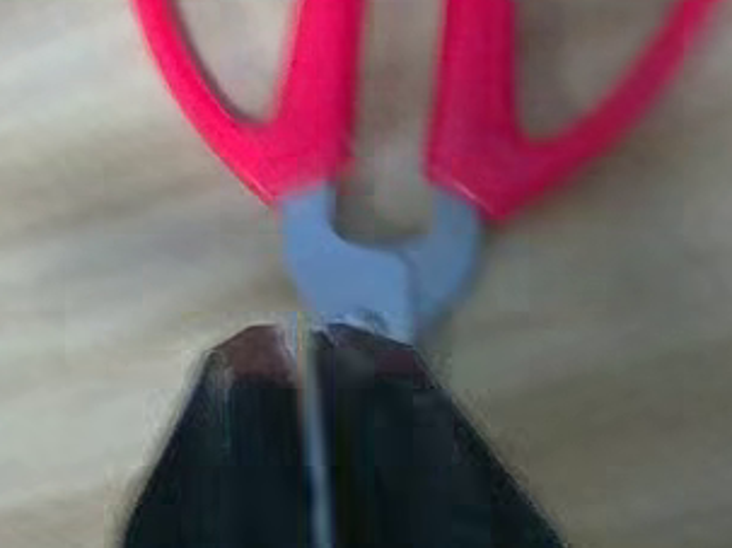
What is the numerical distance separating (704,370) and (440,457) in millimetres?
58

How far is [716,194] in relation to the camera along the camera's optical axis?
0.128 m

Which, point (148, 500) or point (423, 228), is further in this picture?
point (423, 228)

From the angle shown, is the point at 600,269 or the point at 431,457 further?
the point at 600,269

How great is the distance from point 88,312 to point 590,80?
0.078m

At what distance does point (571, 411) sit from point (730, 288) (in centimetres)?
2.5

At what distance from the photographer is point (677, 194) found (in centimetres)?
12.8

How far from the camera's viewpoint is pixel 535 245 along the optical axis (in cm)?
12.9

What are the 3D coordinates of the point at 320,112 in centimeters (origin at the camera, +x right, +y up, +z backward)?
(-0.7, 2.3, -13.4)

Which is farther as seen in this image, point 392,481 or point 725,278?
point 725,278

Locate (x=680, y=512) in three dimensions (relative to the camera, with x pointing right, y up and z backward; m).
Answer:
(0.037, -0.029, -0.120)

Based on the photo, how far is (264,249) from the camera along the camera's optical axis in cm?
13.6

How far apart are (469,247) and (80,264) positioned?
5.7cm

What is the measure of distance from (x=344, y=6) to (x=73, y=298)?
58 millimetres

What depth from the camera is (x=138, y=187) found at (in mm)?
142

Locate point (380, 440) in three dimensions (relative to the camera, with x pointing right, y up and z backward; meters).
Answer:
(0.001, -0.014, -0.079)

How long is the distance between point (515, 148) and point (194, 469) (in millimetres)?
71

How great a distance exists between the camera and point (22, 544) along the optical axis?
0.435 feet

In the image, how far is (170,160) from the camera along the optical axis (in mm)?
142

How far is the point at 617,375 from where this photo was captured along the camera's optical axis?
125 mm

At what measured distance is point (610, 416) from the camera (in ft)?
0.405
